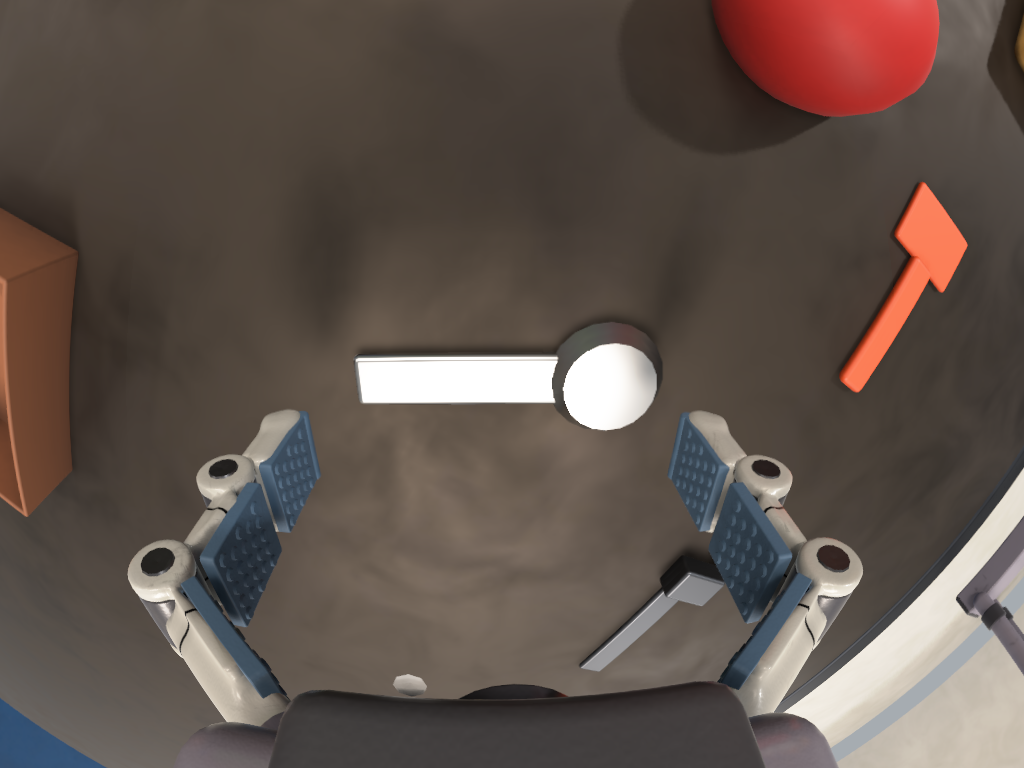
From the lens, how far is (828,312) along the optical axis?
172 mm

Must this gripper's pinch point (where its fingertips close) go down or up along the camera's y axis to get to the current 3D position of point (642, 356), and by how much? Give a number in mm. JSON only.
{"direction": "up", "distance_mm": 27}

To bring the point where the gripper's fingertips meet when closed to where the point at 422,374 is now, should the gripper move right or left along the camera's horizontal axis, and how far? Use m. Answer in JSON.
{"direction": "left", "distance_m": 0.027}

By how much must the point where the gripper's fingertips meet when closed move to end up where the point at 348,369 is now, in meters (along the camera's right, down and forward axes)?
(-0.056, -0.023, 0.037)

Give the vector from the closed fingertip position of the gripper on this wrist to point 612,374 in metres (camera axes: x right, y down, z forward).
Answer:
(0.040, -0.021, 0.029)

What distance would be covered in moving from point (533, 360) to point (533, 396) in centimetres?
1.4

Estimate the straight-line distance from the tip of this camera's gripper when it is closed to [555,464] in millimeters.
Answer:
64

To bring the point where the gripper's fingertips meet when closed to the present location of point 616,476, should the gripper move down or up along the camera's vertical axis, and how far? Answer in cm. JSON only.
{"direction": "down", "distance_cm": 2.2}

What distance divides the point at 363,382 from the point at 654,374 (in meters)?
0.104

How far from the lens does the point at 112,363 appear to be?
16.9 centimetres

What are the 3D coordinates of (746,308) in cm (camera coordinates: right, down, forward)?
(8.9, -2.9, 17.0)

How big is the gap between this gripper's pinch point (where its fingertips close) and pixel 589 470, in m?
0.073

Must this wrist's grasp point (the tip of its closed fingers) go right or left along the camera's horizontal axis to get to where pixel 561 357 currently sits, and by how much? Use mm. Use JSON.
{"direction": "right", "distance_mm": 22}

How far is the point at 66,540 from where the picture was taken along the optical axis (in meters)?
0.218

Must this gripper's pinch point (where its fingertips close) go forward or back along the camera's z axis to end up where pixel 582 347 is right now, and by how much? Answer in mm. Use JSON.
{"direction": "forward", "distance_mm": 27}

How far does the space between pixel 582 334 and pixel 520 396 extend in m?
0.032

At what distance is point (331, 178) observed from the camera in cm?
14.5

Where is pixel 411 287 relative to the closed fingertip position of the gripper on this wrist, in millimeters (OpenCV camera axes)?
(-29, -50, 24)

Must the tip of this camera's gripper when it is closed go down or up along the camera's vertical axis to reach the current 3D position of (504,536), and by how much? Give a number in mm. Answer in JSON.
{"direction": "down", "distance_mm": 51}

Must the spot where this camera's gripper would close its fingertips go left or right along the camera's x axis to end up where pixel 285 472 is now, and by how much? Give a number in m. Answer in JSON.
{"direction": "left", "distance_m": 0.053}
